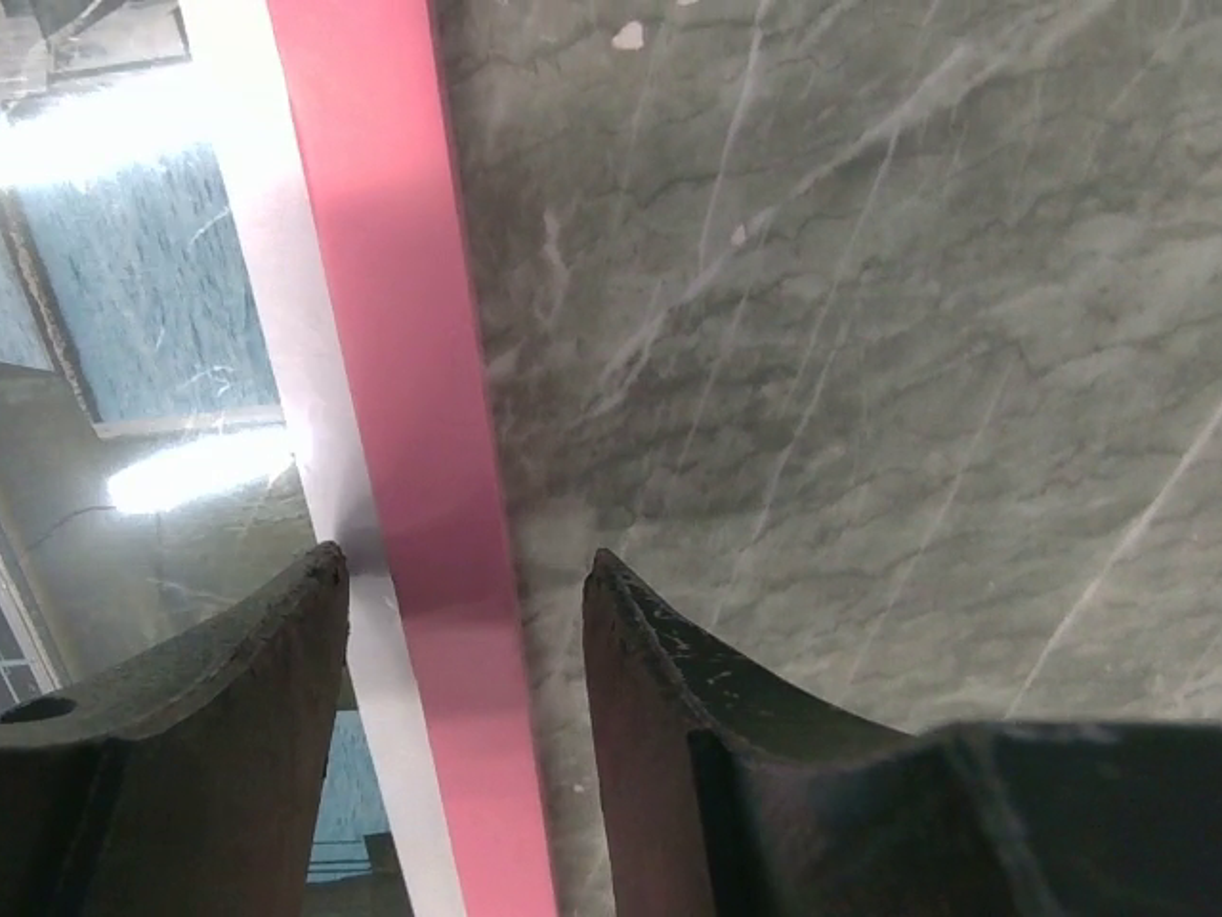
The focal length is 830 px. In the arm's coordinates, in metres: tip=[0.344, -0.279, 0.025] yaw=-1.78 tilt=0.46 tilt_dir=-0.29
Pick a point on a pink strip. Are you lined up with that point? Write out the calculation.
Pink strip: pixel (352, 42)
Going straight down, the gripper lands at: (466, 560)
Error right in the image ≈ -0.014 m
Error up in the image ≈ 0.083 m
Image right, in the arm's axes = (cos(yaw), sin(yaw)) = (cos(-1.78), sin(-1.78)) = (-0.208, -0.978)
Image up, in the arm's axes = (-sin(yaw), cos(yaw)) = (0.978, -0.208)
Move = error right * image right + error up * image up = -0.014 * (-0.208, -0.978) + 0.083 * (0.978, -0.208) = (0.084, -0.004) m
Target = tip + move = (0.344, -0.279) + (0.084, -0.004) = (0.428, -0.283) m
Distance to move = sqrt(0.084^2 + (-0.004)^2) = 0.084 m
Lined up (within 0.02 m)? 0.084 >= 0.02, so no
